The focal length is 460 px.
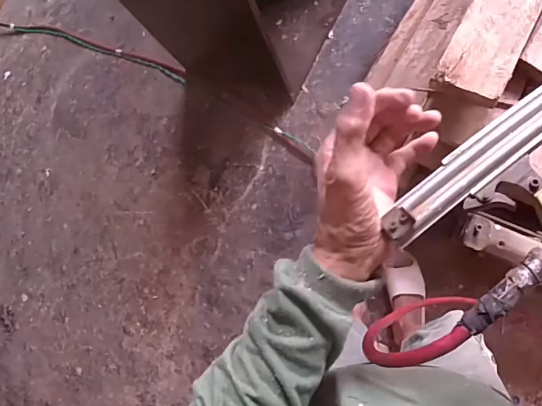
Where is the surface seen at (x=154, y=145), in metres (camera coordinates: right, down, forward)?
(-0.386, -0.189, 1.430)

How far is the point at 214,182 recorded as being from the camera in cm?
138.9

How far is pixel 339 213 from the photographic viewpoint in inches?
12.54

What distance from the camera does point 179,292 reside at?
141.7 cm

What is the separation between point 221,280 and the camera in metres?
1.381

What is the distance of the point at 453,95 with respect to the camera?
2.941ft

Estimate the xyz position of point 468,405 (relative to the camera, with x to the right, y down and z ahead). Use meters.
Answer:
(0.172, 0.185, 0.353)

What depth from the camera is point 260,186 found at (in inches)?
53.54

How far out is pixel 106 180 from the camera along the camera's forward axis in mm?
1504

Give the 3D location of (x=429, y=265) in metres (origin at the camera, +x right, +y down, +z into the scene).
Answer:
(0.465, 0.184, 1.266)

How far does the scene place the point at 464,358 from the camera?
591 millimetres

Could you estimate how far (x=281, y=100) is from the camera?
1362 mm
